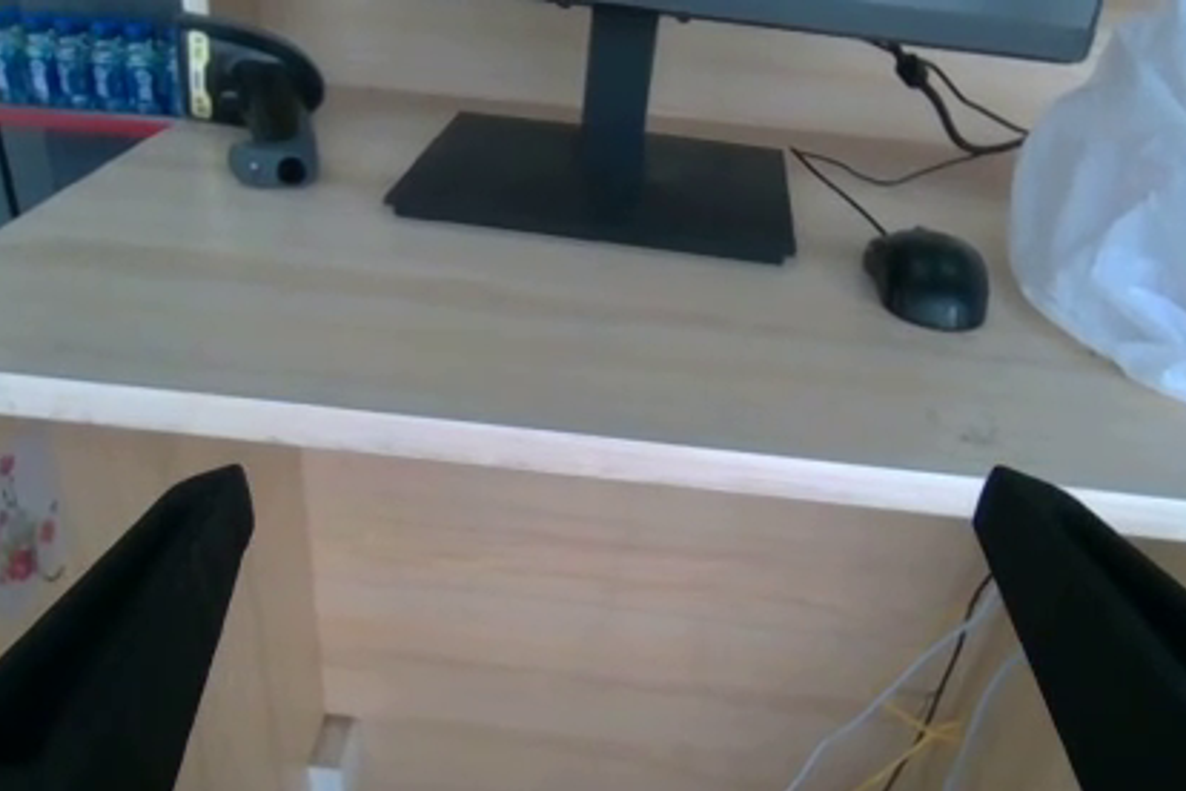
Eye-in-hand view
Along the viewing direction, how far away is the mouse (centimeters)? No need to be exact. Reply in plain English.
Looking through the camera, the mouse is about 46cm away.
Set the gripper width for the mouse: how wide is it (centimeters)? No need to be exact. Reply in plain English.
To fit around the mouse, the fingers should spread 6cm.
